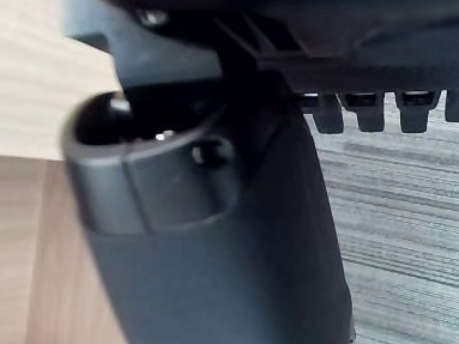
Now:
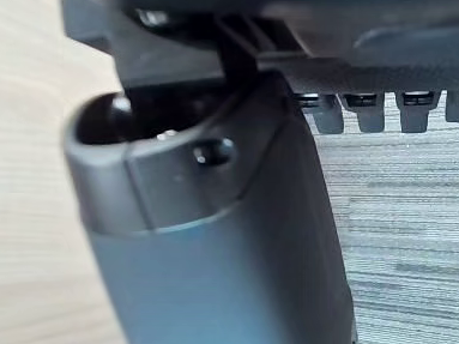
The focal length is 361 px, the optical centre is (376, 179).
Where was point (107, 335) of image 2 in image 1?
[21, 114]
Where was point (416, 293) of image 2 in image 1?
[360, 172]
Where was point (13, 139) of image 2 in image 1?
out of view
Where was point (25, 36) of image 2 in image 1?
out of view
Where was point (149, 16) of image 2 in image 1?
on the gripper
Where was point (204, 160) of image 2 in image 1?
on the gripper
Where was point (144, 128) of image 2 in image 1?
on the gripper
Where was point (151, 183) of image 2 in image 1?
on the gripper
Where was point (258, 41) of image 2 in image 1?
on the gripper
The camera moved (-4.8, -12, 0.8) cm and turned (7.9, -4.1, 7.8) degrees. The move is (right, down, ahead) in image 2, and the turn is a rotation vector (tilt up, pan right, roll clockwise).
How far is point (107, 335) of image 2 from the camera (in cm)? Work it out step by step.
Match in image 1: (21, 114)
Lens distortion: small
Corrected for the turn = (21, 114) rotated by (-7.9, 4.1, -7.8) degrees = (69, 210)
Parallax in y = 210 - 335 = -125 px
Pixels from centre = 210 - 179 = 31 px
Depth = (focal length × move down - pixels from centre × move ahead) / parallax = (361 × (-12) - 31 × 0.8) / (-125) = (-4332 - 24.8) / (-125) = -4356.8 / (-125) = 34.9 cm
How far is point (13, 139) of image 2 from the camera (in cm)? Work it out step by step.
Match in image 1: out of view, so can't triangulate
Estimated depth ≈ 28.6 cm
